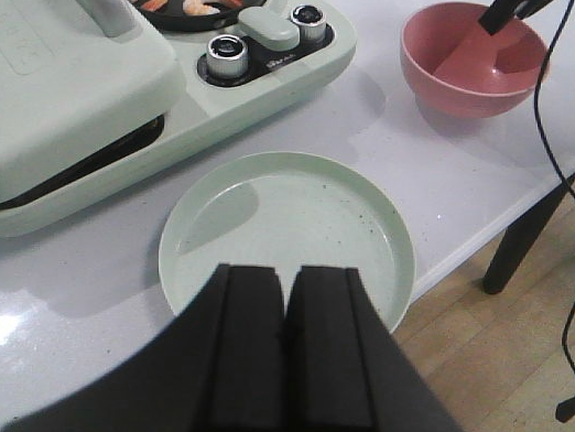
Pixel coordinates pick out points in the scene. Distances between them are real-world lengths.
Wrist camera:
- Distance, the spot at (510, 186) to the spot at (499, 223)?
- Estimated: 4.2 centimeters.
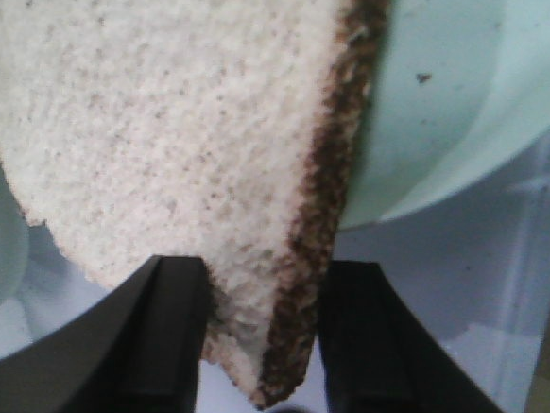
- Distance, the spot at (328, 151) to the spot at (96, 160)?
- Estimated: 7.9 centimeters.
